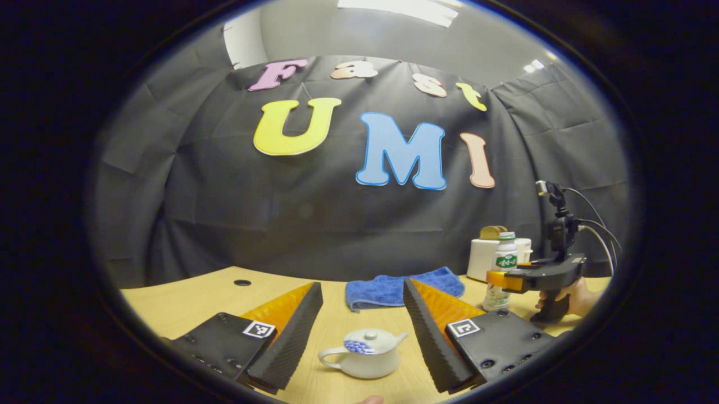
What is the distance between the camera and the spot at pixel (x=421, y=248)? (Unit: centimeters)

60.3 cm

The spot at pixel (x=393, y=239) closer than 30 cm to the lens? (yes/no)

No

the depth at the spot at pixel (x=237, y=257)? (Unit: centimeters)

53.0 cm

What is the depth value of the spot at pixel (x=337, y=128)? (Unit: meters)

0.608 m

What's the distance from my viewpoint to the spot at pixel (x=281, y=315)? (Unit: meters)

0.084 m

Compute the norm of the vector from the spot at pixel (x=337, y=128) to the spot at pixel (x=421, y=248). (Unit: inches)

22.8 in

